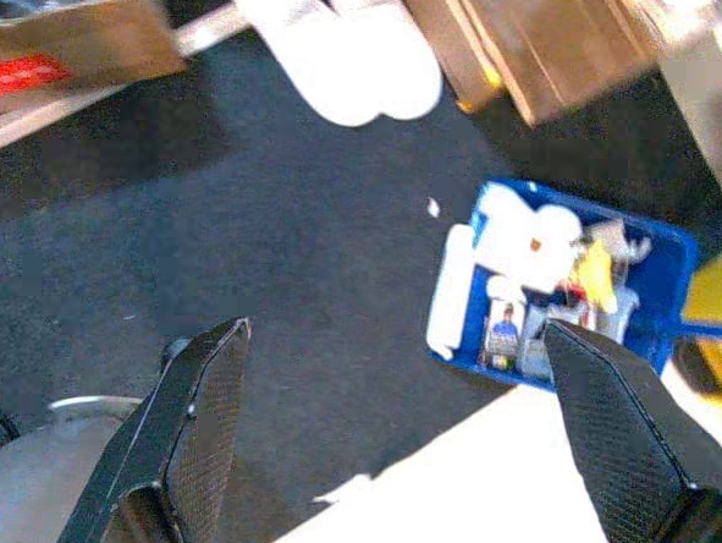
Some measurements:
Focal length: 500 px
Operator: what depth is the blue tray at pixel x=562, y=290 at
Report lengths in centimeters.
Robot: Close to 71.4 centimeters.
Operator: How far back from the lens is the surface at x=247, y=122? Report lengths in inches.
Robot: That's 26.4 inches.
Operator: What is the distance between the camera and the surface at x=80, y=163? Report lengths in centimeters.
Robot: The camera is 63.0 centimeters from the surface at x=80, y=163.
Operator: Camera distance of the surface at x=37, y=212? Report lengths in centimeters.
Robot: It's about 62.1 centimeters away.
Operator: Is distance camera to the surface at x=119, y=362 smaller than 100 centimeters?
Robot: Yes.
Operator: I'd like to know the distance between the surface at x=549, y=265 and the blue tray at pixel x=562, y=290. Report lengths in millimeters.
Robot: approx 55 millimeters
